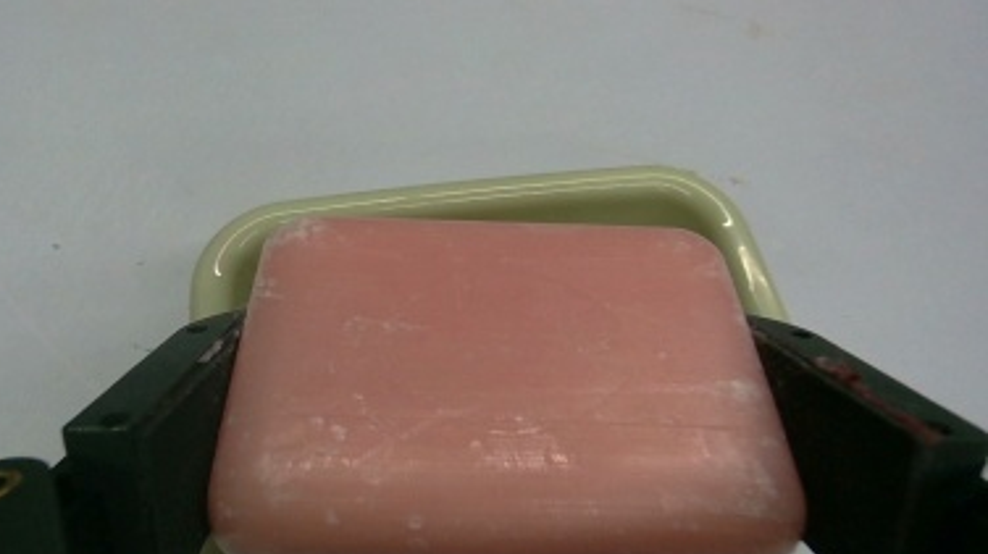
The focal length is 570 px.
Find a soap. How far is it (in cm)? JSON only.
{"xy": [503, 418], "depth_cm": 7.2}
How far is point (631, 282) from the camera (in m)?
0.09
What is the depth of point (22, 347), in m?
0.14
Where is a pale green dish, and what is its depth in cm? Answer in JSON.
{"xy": [650, 198], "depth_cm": 13.1}
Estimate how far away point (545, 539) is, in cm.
6.6
